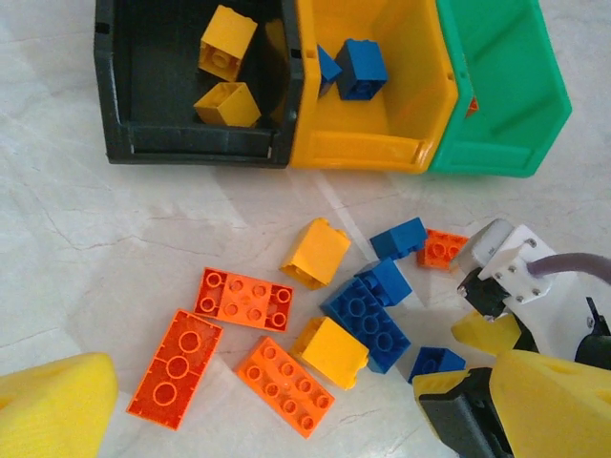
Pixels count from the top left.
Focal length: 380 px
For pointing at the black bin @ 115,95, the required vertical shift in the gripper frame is up.
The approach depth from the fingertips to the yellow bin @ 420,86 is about 0.254m.
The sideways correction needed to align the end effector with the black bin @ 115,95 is 0.107m to the left.
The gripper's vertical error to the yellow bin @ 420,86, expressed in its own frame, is 0.045m up.
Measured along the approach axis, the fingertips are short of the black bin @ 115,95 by 0.159m.
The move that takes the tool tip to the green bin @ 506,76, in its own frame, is 0.203m to the right, 0.048m up and 0.325m forward.
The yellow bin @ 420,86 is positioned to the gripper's right.
